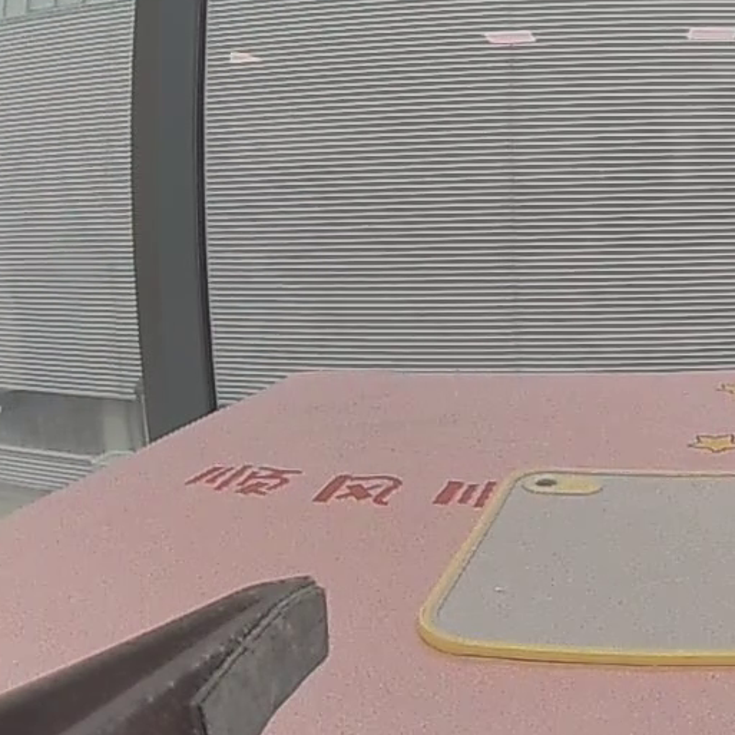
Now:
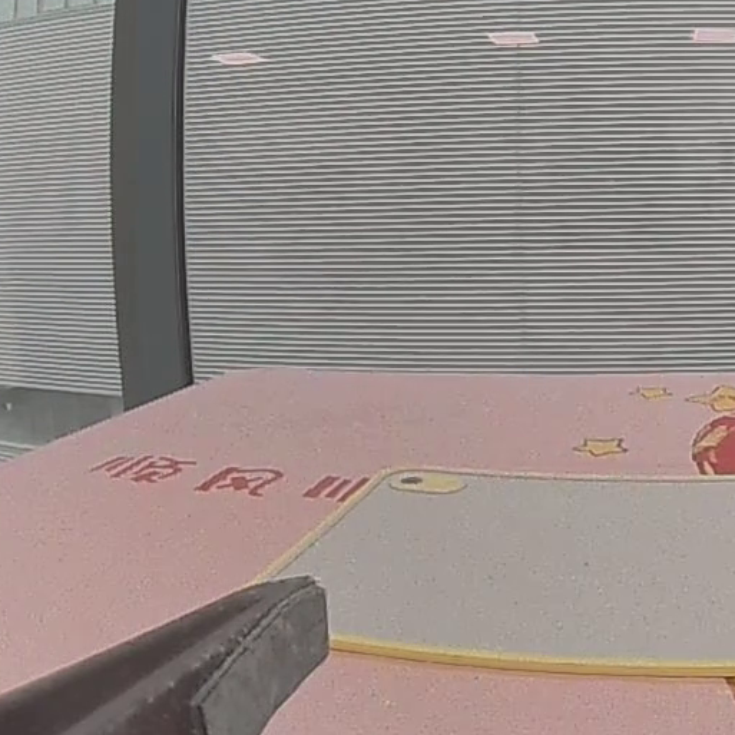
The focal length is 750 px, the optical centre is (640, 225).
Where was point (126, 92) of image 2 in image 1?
[148, 88]
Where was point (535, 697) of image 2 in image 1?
out of view
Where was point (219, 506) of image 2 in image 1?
[347, 517]
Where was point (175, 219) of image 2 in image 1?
[197, 219]
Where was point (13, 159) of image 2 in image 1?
[26, 158]
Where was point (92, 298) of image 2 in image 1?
[109, 300]
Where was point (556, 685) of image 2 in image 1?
out of view
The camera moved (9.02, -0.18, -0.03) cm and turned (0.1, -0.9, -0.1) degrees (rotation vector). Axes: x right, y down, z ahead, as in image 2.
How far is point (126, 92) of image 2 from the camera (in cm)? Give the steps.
Match in image 1: (148, 88)
Lens distortion: too large to triangulate
Depth by eye: about 136.2 cm
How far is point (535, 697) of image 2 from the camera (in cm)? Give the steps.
Match in image 1: out of view, so can't triangulate
Depth by eye: about 23.7 cm
